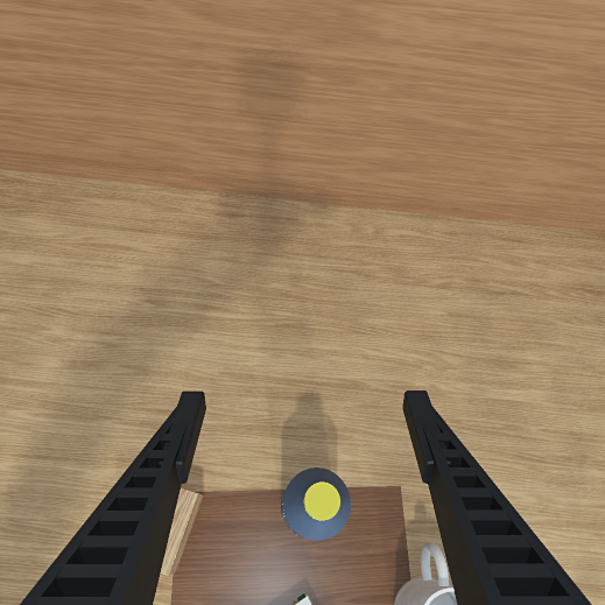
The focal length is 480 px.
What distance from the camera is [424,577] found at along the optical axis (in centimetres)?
50.2

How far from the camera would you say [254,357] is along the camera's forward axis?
619mm

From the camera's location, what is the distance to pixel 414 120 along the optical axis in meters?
0.57

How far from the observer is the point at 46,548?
515 mm

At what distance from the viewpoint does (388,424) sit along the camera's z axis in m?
0.59

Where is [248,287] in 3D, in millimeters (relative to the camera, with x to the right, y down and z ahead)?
(-73, -21, 660)

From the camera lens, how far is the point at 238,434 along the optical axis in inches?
22.73

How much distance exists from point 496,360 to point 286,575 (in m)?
0.37

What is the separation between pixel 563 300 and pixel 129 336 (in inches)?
23.53

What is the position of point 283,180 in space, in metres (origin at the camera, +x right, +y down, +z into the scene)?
(-0.026, -0.173, 0.684)

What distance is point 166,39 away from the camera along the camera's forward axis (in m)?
0.50

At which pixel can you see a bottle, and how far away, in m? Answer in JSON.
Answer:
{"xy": [316, 504], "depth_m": 0.402}

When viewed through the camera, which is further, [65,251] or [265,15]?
[65,251]

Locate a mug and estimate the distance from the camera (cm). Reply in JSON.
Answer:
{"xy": [421, 595], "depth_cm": 45.7}

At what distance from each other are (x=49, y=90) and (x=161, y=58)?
0.16m

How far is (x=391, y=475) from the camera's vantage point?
56.9cm

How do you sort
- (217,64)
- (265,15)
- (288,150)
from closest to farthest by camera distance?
(265,15)
(217,64)
(288,150)

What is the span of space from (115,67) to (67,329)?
1.052 feet

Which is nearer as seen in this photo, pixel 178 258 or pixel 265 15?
pixel 265 15
